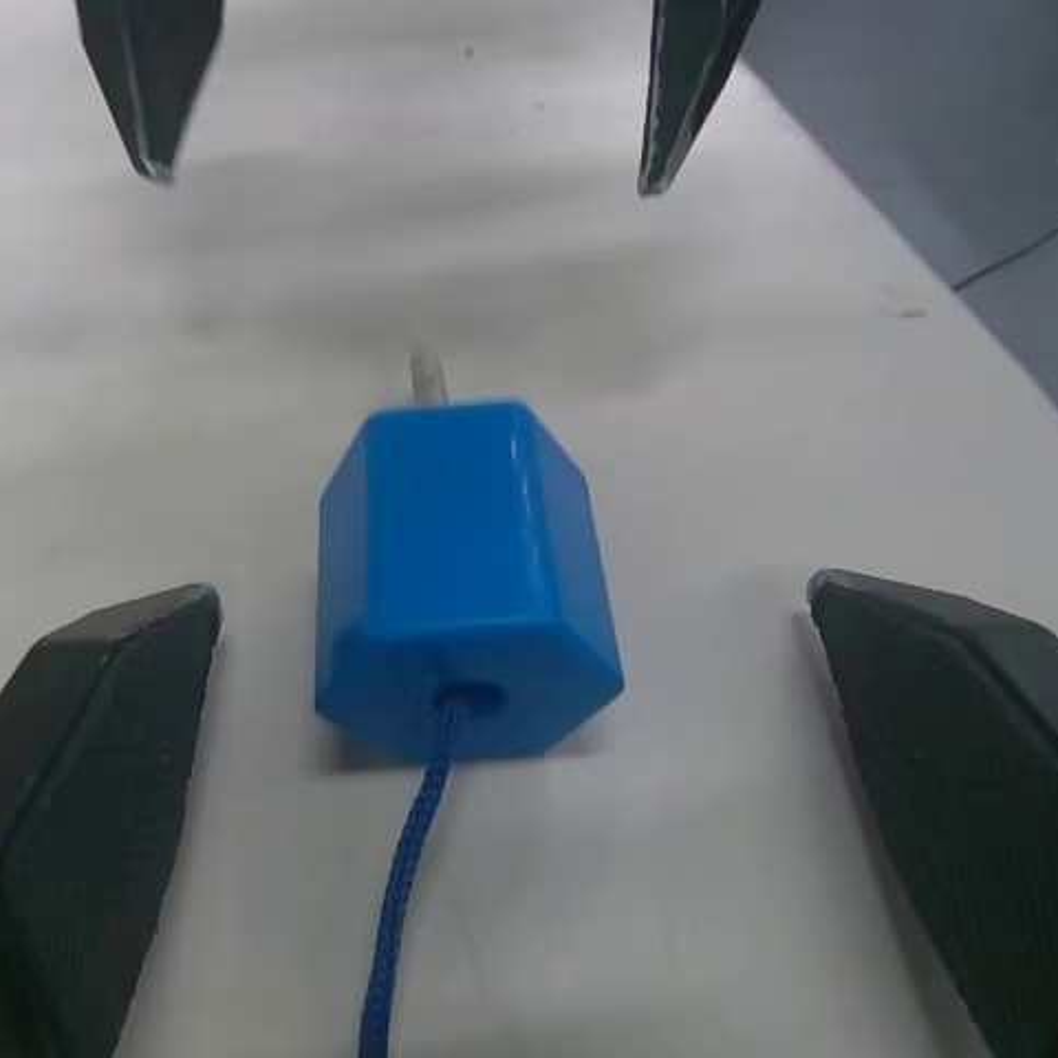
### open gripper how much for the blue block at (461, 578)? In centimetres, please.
3.0

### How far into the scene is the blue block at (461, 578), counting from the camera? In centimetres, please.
8.2

